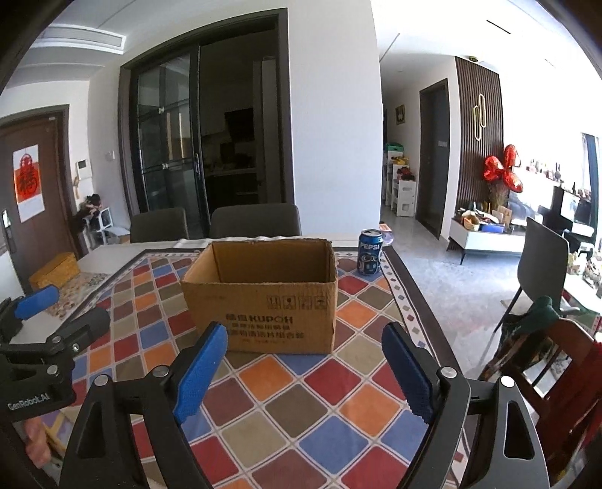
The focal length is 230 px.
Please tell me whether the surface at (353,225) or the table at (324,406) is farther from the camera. The surface at (353,225).
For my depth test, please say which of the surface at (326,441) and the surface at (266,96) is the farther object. The surface at (266,96).
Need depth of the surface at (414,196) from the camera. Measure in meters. 3.31 m.
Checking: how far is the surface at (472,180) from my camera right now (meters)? 1.97 m.
